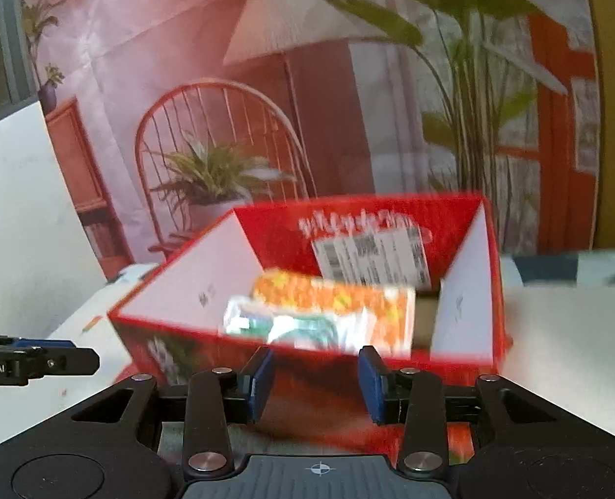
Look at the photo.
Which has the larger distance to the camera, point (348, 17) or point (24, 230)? point (24, 230)
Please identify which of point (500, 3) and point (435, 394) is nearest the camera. point (435, 394)
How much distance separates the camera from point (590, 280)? 354 millimetres
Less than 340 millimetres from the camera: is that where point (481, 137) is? no
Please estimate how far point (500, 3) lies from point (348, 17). 226 millimetres
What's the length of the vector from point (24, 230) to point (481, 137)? 1264 millimetres
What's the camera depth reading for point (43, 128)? 922 millimetres
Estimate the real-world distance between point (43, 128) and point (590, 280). 1397 millimetres
